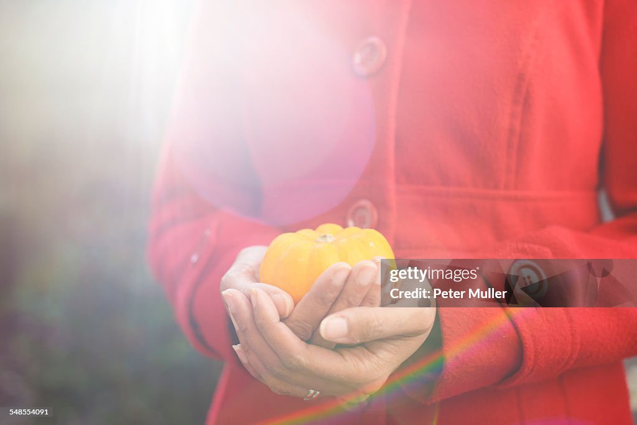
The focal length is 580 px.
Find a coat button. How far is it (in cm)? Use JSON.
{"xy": [529, 282], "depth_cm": 38.3}
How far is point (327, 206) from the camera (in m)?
0.484
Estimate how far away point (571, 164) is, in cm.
45.3
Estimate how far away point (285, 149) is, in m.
0.517
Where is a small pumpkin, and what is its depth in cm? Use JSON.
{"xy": [318, 255], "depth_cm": 37.4}
